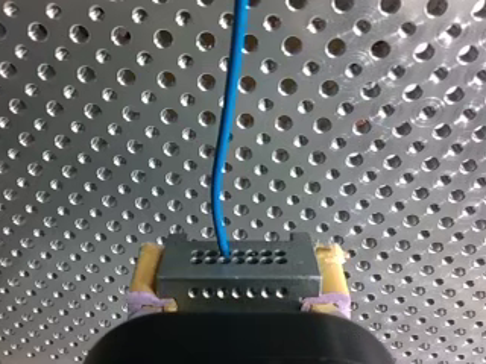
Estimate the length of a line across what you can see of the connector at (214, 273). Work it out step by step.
Real span ≈ 3.9 cm
Edge pixels: (155, 273), (319, 273)
Span in the image = 319 - 155 = 164 px
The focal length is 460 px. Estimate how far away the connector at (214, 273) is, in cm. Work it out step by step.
Distance from the camera = focal length · real span / span in the image = 460 · 3.9 / 164 = 10.9 cm
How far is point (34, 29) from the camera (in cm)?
21.6
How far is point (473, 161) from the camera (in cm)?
24.5
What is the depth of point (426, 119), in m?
0.23
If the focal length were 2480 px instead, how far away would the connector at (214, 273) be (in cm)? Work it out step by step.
Distance from the camera = focal length · real span / span in the image = 2480 · 3.9 / 164 = 59.0 cm
